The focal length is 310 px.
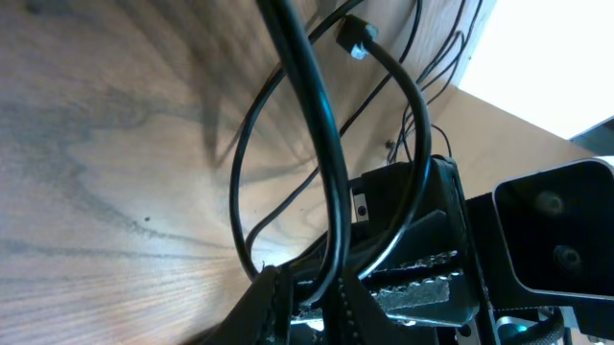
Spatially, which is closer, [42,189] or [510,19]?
[42,189]

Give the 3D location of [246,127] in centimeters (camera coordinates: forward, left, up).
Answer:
(16.3, 3.3, 2.4)

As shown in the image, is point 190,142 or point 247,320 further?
point 190,142

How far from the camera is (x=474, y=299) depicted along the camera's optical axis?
12.4cm

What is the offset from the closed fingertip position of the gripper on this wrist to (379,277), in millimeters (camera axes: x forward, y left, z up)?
(17, -26, -4)

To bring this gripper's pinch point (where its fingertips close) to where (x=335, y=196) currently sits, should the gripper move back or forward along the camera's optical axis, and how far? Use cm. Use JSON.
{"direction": "back", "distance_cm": 2.2}

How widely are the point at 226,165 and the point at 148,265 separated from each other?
69mm

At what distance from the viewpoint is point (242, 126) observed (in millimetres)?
164

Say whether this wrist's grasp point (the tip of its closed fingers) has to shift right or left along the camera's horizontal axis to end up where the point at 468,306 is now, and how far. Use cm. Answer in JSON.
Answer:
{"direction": "right", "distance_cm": 6.3}

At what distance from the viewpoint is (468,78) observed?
976 mm

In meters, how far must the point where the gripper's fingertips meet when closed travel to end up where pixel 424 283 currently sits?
0.05

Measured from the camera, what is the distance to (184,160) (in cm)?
14.2

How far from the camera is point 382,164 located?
63.0 centimetres

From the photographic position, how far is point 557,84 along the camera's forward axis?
30.57 inches

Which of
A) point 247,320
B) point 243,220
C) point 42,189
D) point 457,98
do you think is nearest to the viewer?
point 247,320

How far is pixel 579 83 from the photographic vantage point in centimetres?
73.1

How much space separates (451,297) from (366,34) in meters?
0.14

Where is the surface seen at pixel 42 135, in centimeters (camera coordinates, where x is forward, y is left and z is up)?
(8.7, 7.5, 1.1)

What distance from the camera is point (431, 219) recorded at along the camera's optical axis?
0.408ft

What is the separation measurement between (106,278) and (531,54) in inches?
36.30

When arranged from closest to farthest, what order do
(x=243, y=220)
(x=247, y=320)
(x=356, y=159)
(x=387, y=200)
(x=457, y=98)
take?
1. (x=247, y=320)
2. (x=387, y=200)
3. (x=243, y=220)
4. (x=356, y=159)
5. (x=457, y=98)

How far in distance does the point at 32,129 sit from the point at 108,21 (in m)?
0.04

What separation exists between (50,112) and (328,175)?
79 mm

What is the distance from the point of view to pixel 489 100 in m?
1.01

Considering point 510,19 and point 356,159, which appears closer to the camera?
point 356,159

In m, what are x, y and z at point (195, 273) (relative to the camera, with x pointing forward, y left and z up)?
(0.219, 0.081, -0.071)

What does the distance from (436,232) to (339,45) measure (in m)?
0.13
